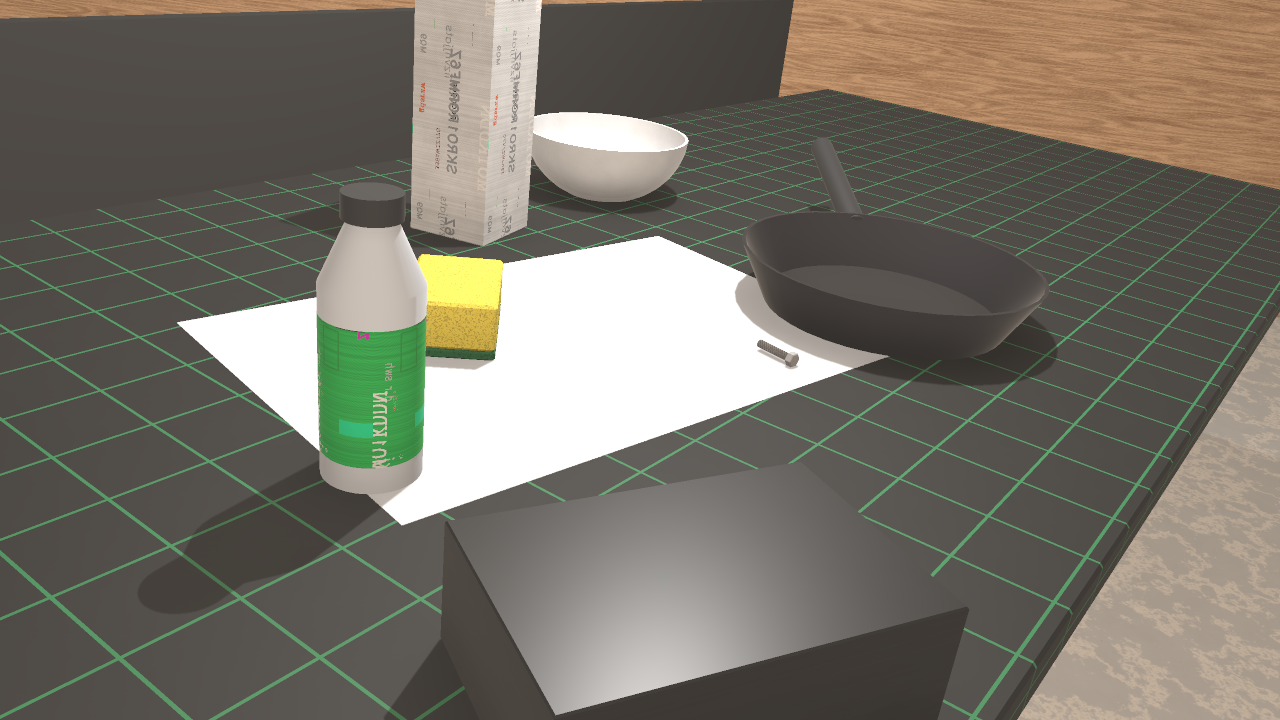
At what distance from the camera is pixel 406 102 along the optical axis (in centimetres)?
123.2

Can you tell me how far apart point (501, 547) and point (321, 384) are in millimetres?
165

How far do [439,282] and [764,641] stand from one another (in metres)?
0.405

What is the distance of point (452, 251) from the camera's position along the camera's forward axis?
2.875ft

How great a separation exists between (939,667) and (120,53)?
886mm

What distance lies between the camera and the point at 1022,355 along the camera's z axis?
2.631 feet

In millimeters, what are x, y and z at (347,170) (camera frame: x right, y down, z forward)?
(-292, -189, 1060)

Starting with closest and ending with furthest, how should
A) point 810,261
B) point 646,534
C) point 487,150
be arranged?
point 646,534 < point 487,150 < point 810,261

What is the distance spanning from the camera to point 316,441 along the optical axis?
57.5 centimetres

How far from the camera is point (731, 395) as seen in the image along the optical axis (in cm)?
68.3

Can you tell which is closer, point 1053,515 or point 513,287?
point 1053,515

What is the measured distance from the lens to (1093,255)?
1071 mm

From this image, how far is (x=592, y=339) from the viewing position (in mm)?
741

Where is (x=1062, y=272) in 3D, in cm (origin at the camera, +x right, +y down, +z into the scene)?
(40.1, -8.3, 100.7)

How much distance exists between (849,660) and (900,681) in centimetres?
3.4

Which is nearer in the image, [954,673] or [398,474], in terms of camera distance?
[954,673]

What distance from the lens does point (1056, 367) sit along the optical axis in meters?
0.787

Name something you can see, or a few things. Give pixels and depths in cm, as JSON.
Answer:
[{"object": "sponge", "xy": [462, 306], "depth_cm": 67.4}, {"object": "bowl", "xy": [604, 165], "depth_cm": 99.7}]
